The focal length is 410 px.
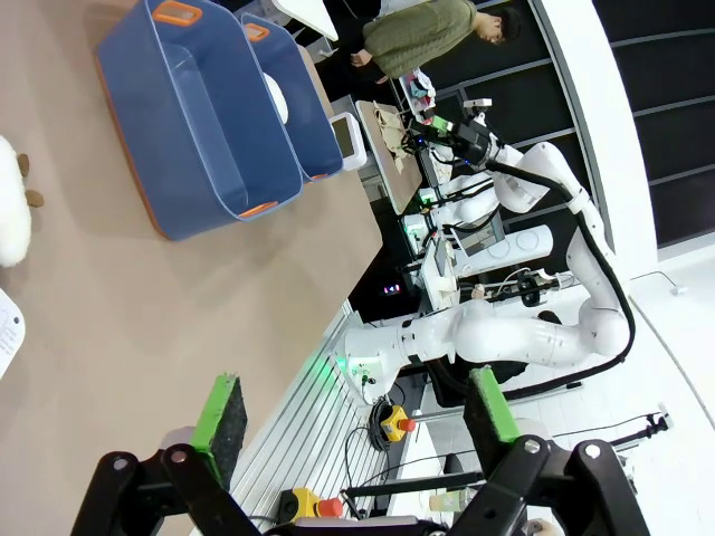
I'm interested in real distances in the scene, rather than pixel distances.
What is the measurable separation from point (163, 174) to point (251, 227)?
0.21 m

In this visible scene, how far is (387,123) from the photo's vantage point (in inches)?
84.60

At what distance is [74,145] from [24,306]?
0.16 metres

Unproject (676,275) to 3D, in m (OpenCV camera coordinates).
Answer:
(3.101, 0.011, 3.074)

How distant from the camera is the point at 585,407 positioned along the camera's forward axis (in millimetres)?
2514

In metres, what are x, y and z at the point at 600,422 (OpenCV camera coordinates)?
(1.682, 1.027, 2.321)

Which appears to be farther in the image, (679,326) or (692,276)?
(692,276)

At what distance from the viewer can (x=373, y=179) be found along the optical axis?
205.1 centimetres

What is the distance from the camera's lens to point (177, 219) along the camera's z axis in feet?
1.21

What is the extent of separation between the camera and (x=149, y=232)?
37.4 cm

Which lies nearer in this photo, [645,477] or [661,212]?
[645,477]

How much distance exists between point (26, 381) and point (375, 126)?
1.95 m

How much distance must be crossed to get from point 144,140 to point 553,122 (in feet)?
12.11

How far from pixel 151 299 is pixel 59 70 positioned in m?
0.25

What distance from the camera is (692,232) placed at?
3.10 metres

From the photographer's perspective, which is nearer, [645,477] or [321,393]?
[321,393]

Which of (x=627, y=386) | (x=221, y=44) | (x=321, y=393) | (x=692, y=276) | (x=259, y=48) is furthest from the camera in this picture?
(x=692, y=276)

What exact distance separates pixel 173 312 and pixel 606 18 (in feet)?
12.79

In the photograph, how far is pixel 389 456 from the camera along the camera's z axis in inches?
43.55

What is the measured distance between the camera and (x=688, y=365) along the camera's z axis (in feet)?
7.19

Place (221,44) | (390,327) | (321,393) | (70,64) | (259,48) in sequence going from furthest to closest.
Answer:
(390,327) → (321,393) → (259,48) → (221,44) → (70,64)

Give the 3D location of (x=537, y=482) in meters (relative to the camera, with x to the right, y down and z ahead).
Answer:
(0.049, 0.056, 0.092)

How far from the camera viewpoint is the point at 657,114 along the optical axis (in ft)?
9.03
